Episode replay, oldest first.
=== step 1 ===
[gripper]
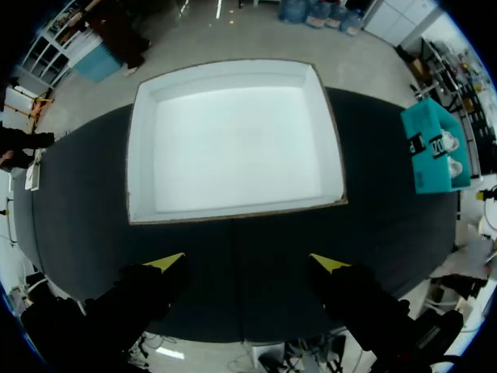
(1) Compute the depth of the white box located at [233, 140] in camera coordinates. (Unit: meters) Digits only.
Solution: 0.356
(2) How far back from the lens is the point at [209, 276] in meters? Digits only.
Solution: 0.336
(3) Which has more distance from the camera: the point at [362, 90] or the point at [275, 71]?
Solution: point at [362, 90]
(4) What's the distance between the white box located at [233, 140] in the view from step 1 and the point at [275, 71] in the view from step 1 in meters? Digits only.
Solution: 0.184
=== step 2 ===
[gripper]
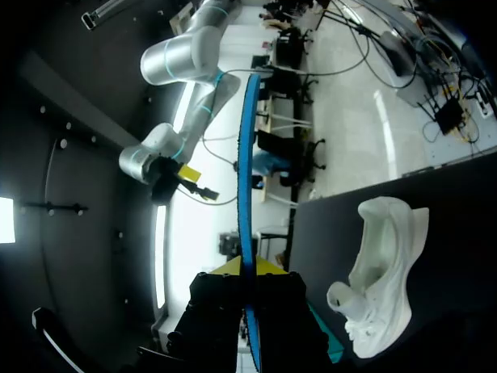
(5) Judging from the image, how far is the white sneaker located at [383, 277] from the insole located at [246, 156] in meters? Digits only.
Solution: 0.211
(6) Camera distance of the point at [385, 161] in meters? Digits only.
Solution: 0.993
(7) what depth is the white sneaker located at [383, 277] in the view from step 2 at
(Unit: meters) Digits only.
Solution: 0.135
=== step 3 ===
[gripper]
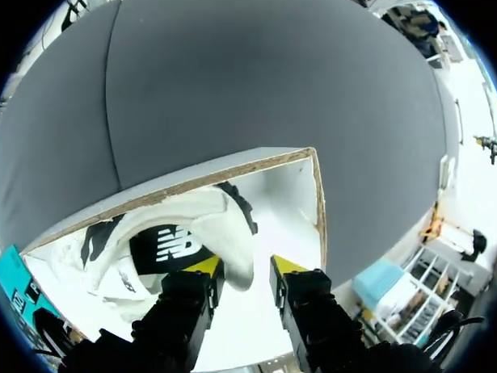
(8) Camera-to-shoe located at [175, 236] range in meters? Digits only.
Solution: 0.141
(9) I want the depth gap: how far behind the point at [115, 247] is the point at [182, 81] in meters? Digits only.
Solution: 0.065
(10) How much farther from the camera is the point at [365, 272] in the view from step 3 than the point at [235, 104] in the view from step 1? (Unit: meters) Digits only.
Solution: 1.119
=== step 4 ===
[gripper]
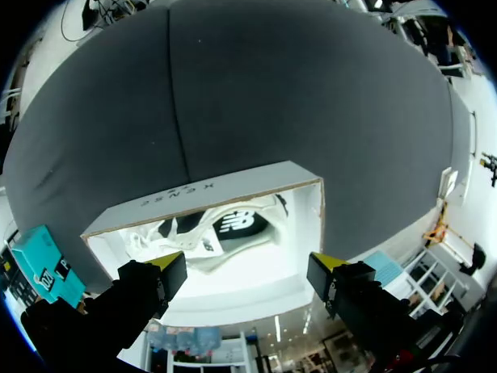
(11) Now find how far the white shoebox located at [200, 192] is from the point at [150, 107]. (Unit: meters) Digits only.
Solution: 0.164
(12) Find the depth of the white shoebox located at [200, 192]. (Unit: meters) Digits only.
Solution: 0.223
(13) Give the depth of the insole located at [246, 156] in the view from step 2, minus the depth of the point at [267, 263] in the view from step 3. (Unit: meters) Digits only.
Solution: -0.130
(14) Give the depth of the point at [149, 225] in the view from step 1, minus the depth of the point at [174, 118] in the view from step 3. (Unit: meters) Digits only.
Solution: 0.181
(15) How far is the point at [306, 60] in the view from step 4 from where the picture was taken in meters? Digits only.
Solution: 0.224
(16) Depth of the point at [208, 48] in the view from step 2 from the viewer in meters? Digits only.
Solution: 0.266
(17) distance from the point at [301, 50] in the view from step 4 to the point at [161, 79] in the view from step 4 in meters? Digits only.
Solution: 0.240
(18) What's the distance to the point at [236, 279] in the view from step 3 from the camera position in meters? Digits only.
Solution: 0.091
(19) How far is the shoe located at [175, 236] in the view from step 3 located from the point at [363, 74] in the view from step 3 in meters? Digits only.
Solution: 0.365
